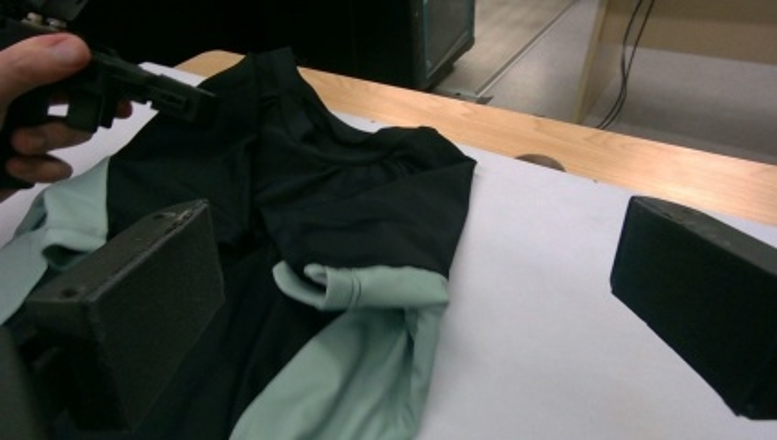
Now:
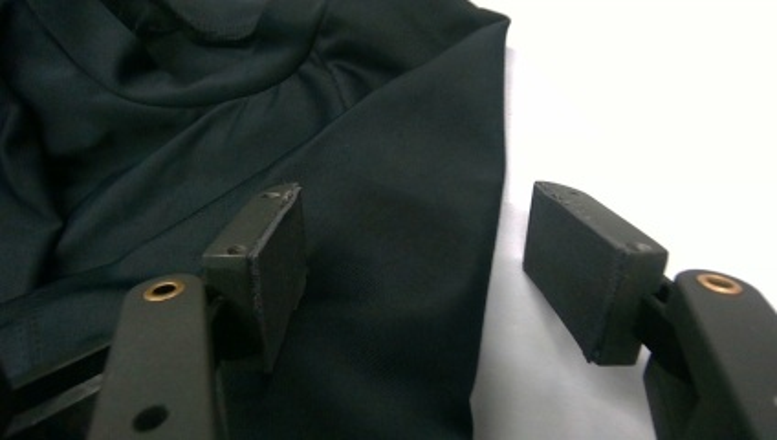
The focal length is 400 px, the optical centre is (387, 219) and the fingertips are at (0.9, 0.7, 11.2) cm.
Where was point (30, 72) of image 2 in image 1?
[266, 126]
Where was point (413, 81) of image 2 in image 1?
[434, 173]
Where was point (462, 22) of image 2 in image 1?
[458, 158]
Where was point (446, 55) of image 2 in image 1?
[450, 167]
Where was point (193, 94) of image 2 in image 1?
[329, 157]
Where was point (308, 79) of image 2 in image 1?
[385, 165]
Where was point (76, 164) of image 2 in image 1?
[264, 169]
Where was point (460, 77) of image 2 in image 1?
[454, 176]
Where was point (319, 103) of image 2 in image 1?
[390, 175]
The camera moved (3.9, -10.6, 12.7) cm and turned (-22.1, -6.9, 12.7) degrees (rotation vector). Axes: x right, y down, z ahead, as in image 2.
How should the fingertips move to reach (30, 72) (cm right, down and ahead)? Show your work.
Match in image 1: (266, 126)
Lens distortion: small
Without the rotation = (266, 126) rotated by (22.1, 6.9, -12.7) degrees = (263, -24)
Parallax in x = 263 − 30 = 233 px
Pixels from centre = 263 − 387 = -124 px
Depth = (focal length × move right − pixels from centre × move ahead) ÷ parallax = (400 × 3.9 − (-124) × 12.7) ÷ 233 = (1560 − (-1574.8)) ÷ 233 = 3134.8 ÷ 233 = 13.5 cm
Right of the camera ≈ -12.2 cm
Down from the camera ≈ -5.0 cm
Offset = (right, down, depth) − fingertips = (-12.2, -5.0, 13.5) − (0.9, 0.7, 11.2) = (-13.1, -5.7, 2.3) cm
Would the fingertips close on that exact spot? no
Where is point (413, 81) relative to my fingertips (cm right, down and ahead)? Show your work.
Match in image 1: (434, 173)
Lens distortion: small
Without the rotation = (434, 173) rotated by (22.1, 6.9, -12.7) degrees = (462, -19)
Parallax in y = -19 − 81 = -100 px
Pixels from centre = -19 − 219 = -238 px
Depth = (focal length × move down − pixels from centre × move ahead) ÷ parallax = (400 × (-10.6) − (-238) × 12.7) ÷ (-100) = (-4240 − (-3022.6)) ÷ (-100) = -1217.4 ÷ (-100) = 12.2 cm
Right of the camera = (x − centre x) × depth ÷ focal length = (413 − 387) × 12.2 ÷ 400 = 0.8 cm
Down from the camera = (y − centre y) × depth ÷ focal length = (81 − 219) × 12.2 ÷ 400 = -4.2 cm
Offset = (right, down, depth) − fingertips = (0.8, -4.2, 12.2) − (0.9, 0.7, 11.2) = (-0.1, -4.9, 1.0) cm
Would the fingertips close on that exact spot? no
